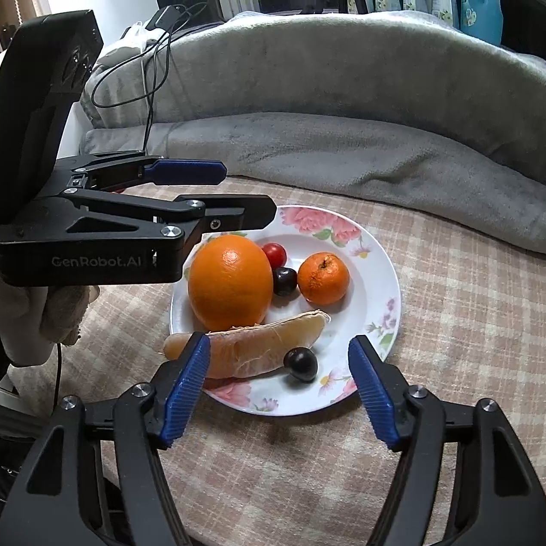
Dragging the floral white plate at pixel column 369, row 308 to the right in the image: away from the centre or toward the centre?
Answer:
Away from the centre.
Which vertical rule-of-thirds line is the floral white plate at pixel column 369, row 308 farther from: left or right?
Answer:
Left.
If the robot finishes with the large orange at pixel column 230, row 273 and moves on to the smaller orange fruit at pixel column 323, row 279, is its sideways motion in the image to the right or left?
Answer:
Right.
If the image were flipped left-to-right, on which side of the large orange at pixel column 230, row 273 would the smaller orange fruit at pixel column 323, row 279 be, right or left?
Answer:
Left.
